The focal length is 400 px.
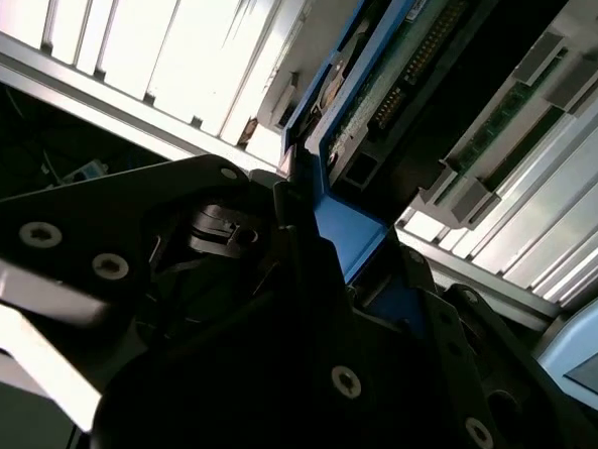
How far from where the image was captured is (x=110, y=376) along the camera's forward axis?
62 mm

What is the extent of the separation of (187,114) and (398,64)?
230mm

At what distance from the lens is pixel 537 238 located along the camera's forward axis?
0.368 metres

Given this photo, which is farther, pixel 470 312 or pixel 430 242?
pixel 430 242

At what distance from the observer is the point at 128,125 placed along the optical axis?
315 mm

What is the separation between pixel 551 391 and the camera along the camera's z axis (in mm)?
95

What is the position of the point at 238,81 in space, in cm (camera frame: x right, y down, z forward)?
(-4.6, -10.8, 29.9)

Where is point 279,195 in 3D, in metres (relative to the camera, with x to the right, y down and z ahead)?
(-0.006, -0.009, 0.118)

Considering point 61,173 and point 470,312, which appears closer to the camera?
point 470,312

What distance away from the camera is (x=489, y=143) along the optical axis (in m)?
0.288

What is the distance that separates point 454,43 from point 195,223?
0.084 m

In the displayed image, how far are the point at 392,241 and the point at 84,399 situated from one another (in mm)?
97

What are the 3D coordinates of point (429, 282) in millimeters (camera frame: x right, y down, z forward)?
(38, 17, 117)

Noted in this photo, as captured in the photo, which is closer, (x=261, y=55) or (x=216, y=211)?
(x=216, y=211)

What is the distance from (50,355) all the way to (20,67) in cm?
32.0

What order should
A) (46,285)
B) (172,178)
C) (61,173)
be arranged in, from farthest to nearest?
1. (61,173)
2. (172,178)
3. (46,285)

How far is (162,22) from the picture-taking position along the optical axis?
0.912 ft

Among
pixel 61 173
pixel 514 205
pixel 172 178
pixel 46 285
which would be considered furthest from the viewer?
pixel 61 173

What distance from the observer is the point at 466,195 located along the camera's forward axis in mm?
332

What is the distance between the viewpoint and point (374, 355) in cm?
8.3

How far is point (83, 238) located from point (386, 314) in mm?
79

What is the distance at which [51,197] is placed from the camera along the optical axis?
7.5 cm

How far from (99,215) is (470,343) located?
0.097m
